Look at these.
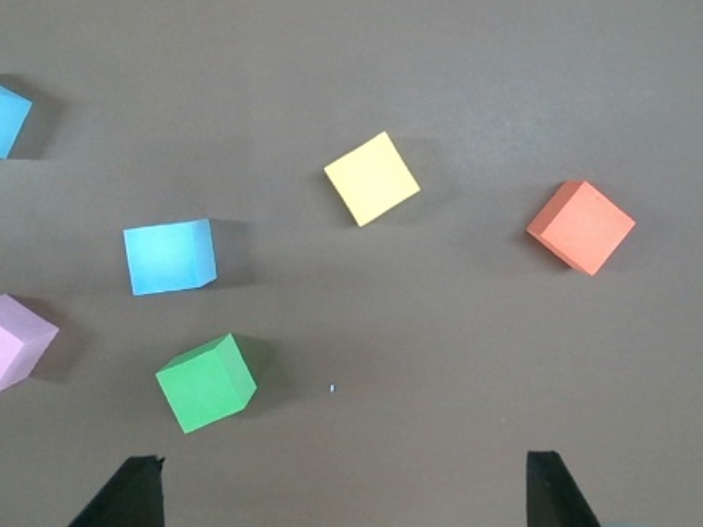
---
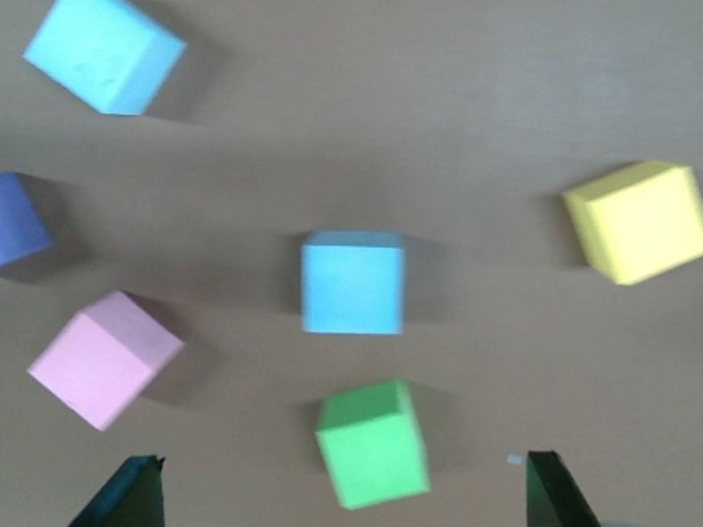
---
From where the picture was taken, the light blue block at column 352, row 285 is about 15.9 inches away.
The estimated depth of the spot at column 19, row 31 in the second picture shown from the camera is 17.2 inches.
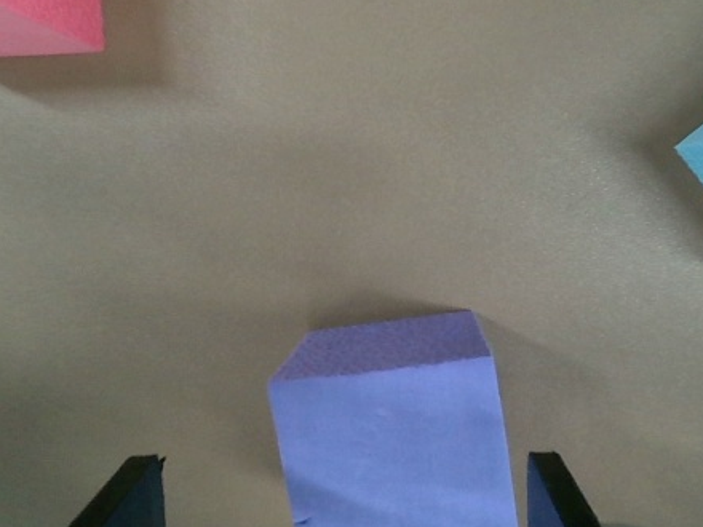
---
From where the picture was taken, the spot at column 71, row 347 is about 9.2 inches away.
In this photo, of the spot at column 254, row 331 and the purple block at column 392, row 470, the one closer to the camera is the purple block at column 392, row 470.
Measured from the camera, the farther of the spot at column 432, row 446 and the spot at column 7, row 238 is the spot at column 7, row 238.
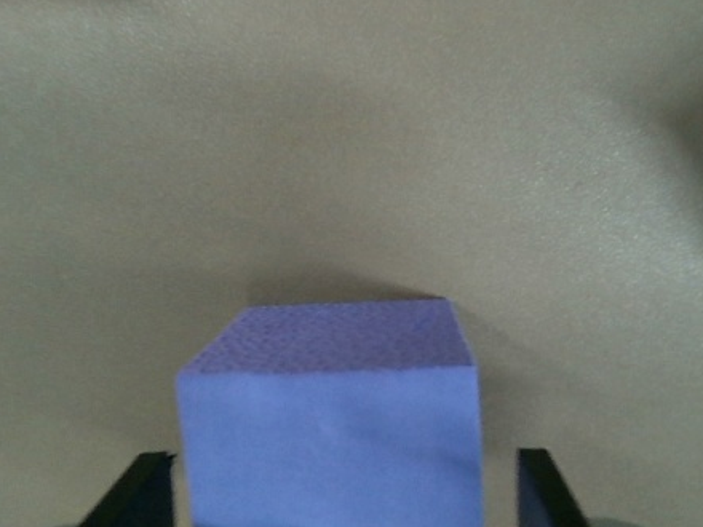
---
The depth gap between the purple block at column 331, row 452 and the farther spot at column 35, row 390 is 2.8 inches.
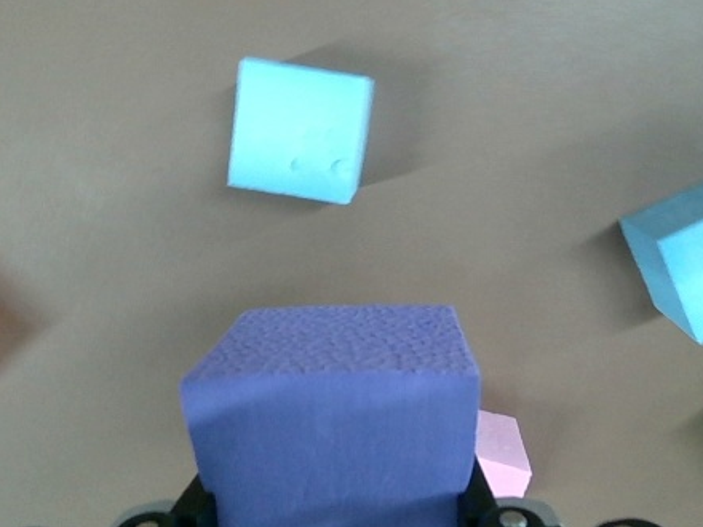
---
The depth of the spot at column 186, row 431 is 16.0 inches.
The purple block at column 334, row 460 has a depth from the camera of 4.9 inches.
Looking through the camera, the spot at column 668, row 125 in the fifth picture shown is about 13.0 inches away.
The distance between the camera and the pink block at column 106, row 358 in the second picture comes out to 16.8 inches.
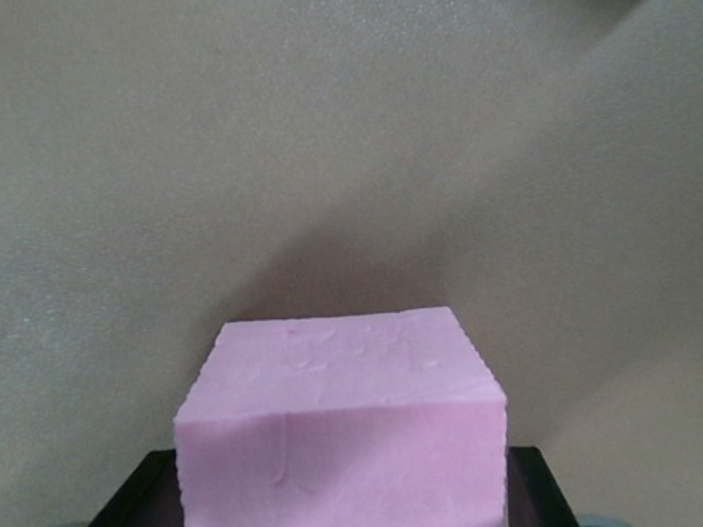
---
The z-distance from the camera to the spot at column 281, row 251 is 6.6 inches.
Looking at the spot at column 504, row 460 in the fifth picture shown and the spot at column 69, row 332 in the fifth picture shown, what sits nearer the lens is the spot at column 504, row 460 in the fifth picture shown.
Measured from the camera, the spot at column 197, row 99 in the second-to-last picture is 13.8 inches away.
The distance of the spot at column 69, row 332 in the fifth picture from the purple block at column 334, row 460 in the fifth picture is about 12.6 inches.
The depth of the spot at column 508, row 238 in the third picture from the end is 6.8 inches.
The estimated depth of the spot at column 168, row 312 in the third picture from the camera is 9.0 inches.
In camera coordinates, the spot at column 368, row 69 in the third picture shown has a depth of 8.3 inches.
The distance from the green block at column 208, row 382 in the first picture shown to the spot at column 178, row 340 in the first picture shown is 3.1 inches.
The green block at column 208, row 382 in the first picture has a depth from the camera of 22.2 inches.
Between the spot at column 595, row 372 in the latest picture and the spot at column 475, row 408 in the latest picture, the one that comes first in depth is the spot at column 475, row 408 in the latest picture.
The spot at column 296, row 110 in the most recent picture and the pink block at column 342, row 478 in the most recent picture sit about 3.6 inches from each other.
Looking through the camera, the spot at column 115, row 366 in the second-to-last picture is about 15.7 inches away.
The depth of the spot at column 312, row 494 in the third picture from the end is 4.8 inches.
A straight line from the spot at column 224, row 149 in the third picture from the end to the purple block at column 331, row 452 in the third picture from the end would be 3.7 inches long.
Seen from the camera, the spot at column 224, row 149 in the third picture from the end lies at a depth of 6.9 inches.
